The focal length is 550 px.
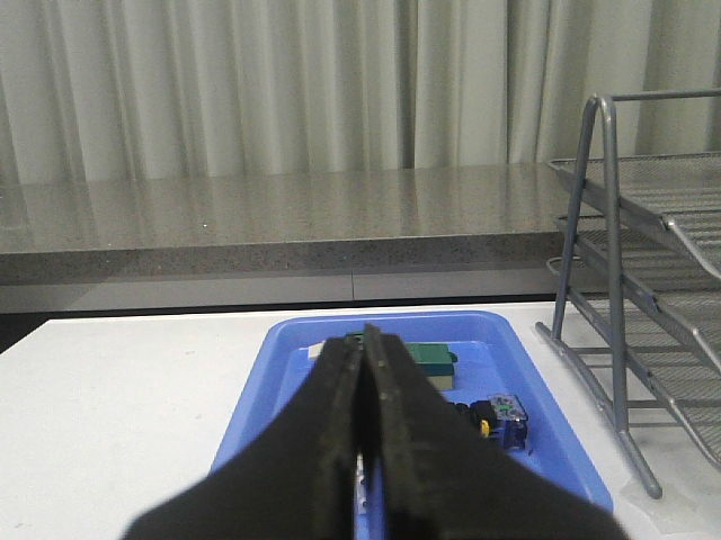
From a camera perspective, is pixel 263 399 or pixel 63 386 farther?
pixel 63 386

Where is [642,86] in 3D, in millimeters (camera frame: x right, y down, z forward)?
(590, -334, 1169)

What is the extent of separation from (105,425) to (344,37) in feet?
3.01

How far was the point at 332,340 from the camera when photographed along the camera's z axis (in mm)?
117

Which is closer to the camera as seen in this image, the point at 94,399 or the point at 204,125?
the point at 94,399

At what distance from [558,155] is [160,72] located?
35.66 inches

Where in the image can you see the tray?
[383,321]

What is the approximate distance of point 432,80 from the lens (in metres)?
1.19

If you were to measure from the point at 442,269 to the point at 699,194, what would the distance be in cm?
30.3

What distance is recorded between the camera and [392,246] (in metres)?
0.73

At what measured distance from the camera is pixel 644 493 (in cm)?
39.6

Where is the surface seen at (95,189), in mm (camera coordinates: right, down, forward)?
(-581, -121, 1214)

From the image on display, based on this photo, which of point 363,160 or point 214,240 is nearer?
point 214,240

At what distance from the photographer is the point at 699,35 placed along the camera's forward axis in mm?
1154

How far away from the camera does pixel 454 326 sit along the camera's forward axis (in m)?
0.63

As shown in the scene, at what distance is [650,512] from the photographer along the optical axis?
38.0 centimetres

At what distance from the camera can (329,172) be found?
124.6 cm

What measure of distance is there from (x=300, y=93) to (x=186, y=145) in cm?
30.4
